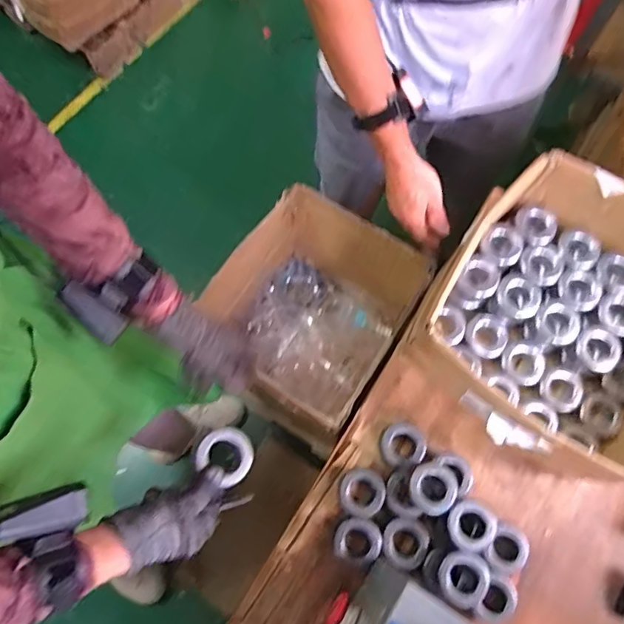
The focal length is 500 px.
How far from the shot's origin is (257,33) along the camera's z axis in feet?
5.81

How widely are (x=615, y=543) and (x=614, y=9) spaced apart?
1446mm

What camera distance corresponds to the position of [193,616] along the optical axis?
52.68 inches

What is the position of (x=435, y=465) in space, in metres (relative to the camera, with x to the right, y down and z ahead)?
(0.159, 0.197, 0.642)

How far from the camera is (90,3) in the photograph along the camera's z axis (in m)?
1.49

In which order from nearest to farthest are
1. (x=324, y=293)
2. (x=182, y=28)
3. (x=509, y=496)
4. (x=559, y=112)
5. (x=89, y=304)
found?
(x=89, y=304)
(x=509, y=496)
(x=324, y=293)
(x=559, y=112)
(x=182, y=28)

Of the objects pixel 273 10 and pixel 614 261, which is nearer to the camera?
pixel 614 261

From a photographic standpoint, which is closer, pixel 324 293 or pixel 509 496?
pixel 509 496

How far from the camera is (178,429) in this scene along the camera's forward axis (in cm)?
119.1

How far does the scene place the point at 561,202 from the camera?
2.426 feet

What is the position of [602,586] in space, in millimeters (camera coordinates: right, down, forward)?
(393, 371, 676)

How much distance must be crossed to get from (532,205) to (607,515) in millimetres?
457

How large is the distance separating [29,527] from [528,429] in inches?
20.45

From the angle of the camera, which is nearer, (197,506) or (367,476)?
(197,506)

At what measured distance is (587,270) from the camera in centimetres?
73.6

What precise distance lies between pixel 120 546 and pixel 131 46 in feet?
5.36

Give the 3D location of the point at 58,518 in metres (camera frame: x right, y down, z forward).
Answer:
(-0.213, 0.174, 0.422)

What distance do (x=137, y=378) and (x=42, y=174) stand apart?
334 mm

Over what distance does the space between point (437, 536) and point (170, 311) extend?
462 millimetres

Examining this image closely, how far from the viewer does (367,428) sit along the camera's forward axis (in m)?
0.73

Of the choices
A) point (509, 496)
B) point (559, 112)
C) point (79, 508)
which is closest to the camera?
point (79, 508)

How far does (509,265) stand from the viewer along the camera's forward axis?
73.7 centimetres

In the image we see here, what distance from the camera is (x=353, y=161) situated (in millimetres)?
941
